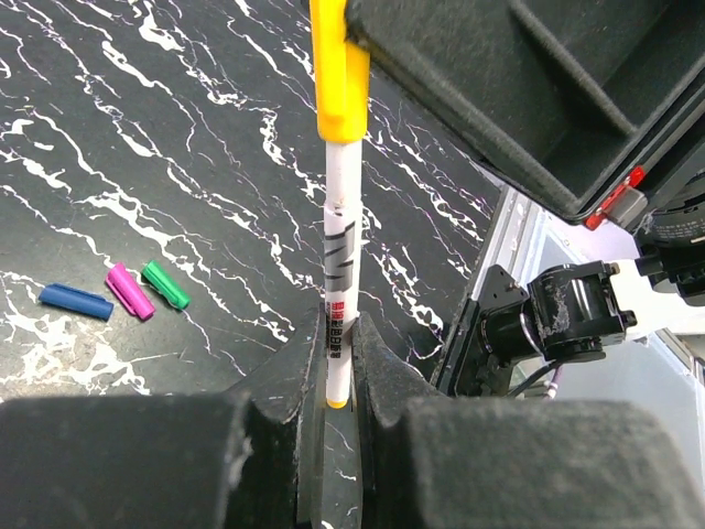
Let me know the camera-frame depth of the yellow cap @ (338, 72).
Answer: 81 millimetres
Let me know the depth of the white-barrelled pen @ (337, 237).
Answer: 114 millimetres
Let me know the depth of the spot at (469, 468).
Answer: 31 millimetres
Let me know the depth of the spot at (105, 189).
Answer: 322 millimetres
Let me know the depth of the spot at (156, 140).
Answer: 361 millimetres
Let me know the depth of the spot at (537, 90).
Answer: 102 millimetres
